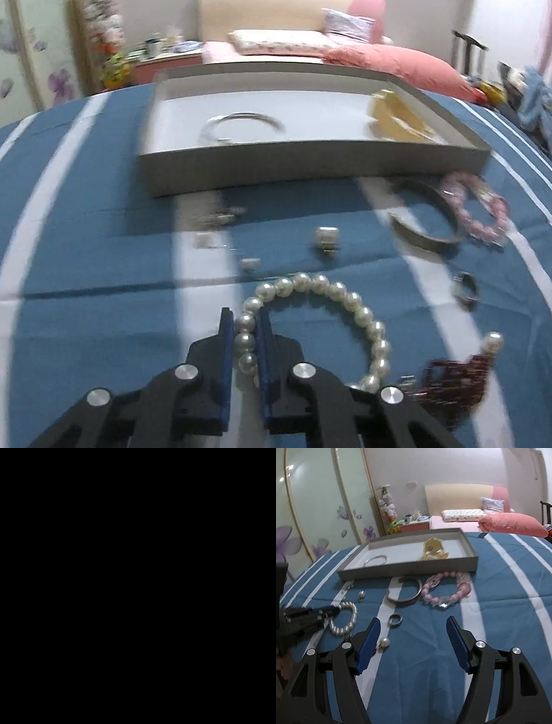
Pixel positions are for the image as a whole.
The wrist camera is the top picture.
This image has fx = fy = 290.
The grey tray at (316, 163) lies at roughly 7.4 in from the camera.
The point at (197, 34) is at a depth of 67.5 in.
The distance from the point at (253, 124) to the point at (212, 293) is 6.9 in.
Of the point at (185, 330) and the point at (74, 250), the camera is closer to the point at (185, 330).
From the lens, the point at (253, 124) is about 10.0 in away.
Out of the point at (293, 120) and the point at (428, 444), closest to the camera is the point at (428, 444).
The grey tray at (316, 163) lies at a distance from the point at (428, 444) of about 6.7 in.
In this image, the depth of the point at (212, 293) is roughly 5.3 in.
